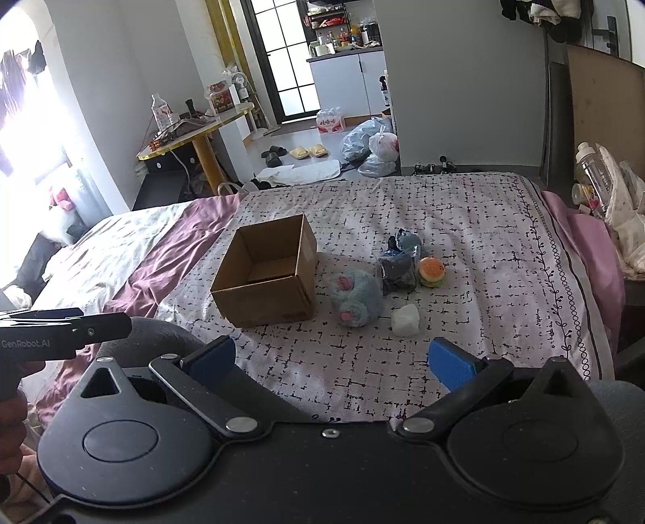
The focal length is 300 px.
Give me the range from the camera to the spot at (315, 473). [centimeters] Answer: 4.4
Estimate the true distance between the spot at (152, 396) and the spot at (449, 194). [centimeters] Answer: 74.7
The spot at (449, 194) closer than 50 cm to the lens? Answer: No.
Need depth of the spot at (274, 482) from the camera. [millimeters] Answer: 41
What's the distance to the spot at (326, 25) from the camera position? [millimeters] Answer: 2346
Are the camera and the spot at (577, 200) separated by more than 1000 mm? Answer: No.
